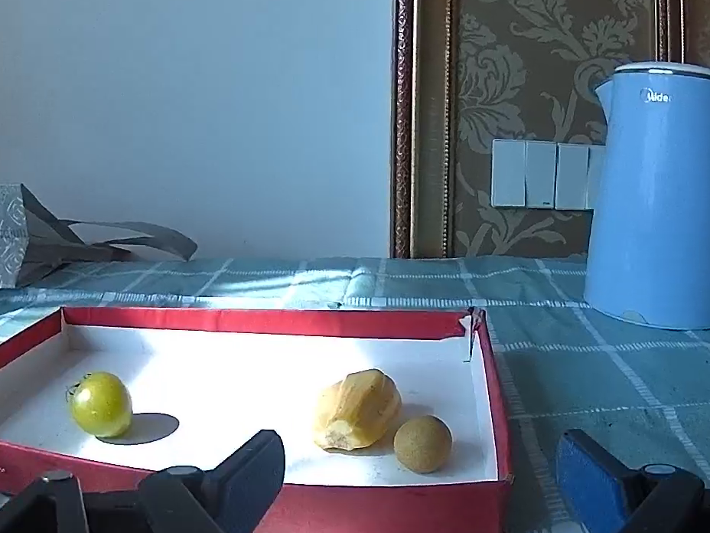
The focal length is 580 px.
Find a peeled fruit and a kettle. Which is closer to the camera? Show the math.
Peeled fruit: pixel (356, 409), depth ≈ 27.7 cm
Kettle: pixel (671, 250), depth ≈ 46.3 cm
Depths: 27.7 < 46.3
Closer to the camera: peeled fruit
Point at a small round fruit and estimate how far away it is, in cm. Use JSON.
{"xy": [102, 409], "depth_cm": 26.0}
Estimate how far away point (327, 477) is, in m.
0.261
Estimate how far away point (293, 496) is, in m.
0.200
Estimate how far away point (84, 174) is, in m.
0.768
